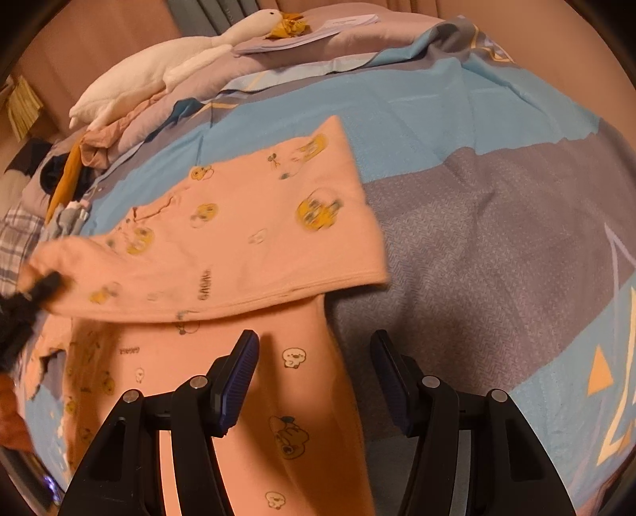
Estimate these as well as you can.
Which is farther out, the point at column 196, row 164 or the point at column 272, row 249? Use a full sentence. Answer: Out of the point at column 196, row 164 and the point at column 272, row 249, the one further from the camera is the point at column 196, row 164.
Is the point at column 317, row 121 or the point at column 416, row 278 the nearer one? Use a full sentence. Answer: Looking at the point at column 317, row 121 and the point at column 416, row 278, the camera sits closer to the point at column 416, row 278.
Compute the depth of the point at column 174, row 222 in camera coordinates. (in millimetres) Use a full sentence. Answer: The point at column 174, row 222 appears at a camera distance of 210 mm.
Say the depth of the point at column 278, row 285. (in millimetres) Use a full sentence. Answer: The point at column 278, row 285 appears at a camera distance of 136 mm.
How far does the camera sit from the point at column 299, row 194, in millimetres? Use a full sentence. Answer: Measured from the camera, the point at column 299, row 194 is 170 mm away.
